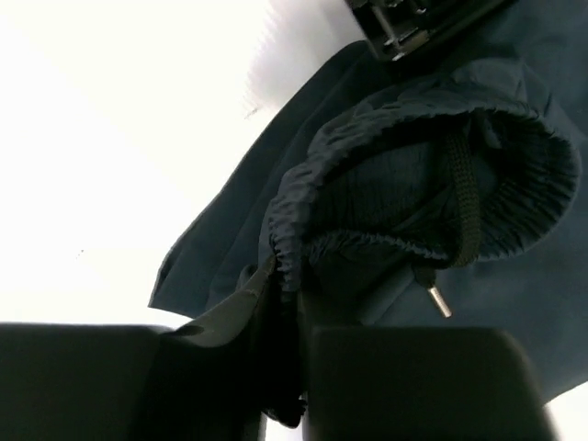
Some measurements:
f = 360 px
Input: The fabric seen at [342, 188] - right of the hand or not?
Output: yep
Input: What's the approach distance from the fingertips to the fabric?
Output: ~0.035m
